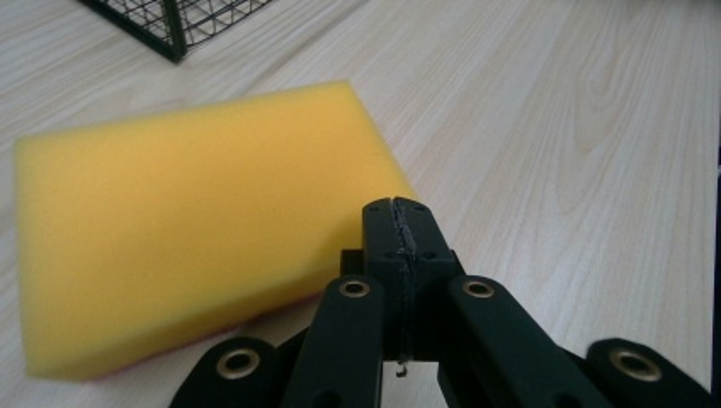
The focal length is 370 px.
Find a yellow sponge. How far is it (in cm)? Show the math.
Location: (189, 208)
Endpoints: (19, 265), (414, 193)
Size in pixels = √((414 - 19)² + (265 - 193)²) = 402 px
Actual size ≈ 11.3 cm
Depth = focal length × actual size / size in pixels = 370 × 11.3 / 402 = 10.4 cm
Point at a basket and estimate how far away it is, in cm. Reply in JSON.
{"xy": [174, 24], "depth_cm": 15.7}
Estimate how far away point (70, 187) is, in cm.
10.7
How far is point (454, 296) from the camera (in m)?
0.069
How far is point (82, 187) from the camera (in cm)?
10.8
